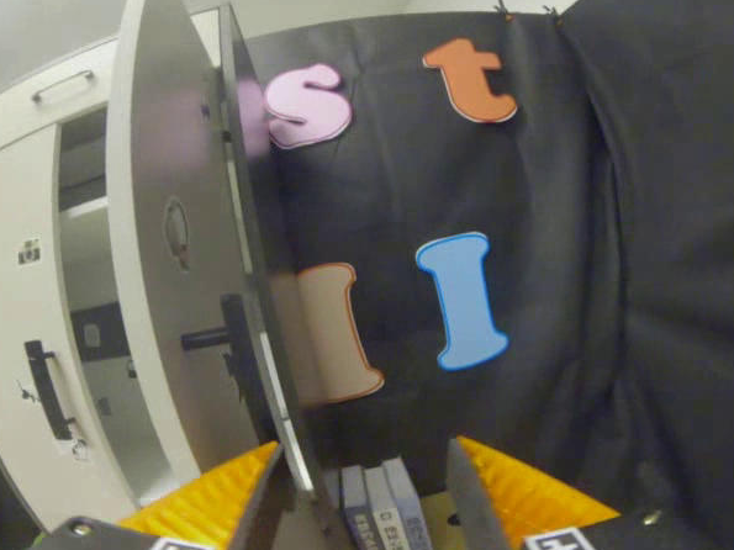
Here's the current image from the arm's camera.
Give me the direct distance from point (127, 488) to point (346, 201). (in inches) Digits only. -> 26.6
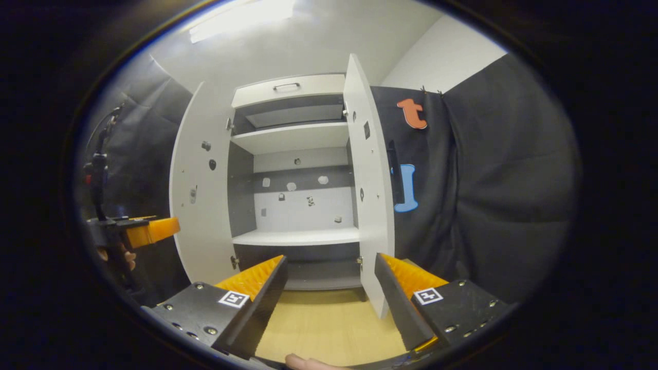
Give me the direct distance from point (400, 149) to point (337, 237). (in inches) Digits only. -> 26.8
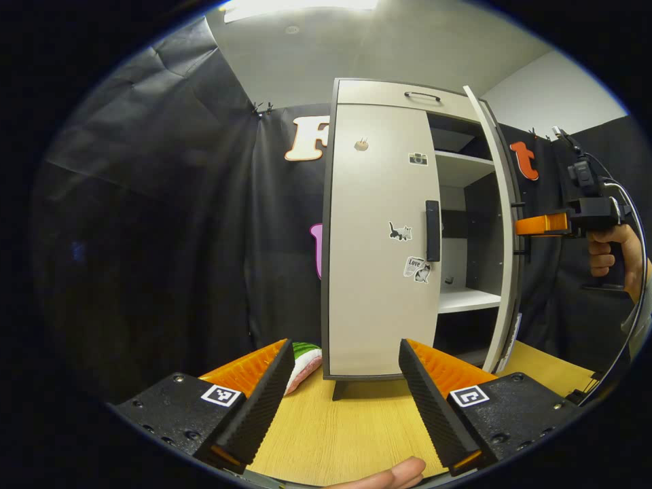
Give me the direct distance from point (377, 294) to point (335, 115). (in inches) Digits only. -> 19.9
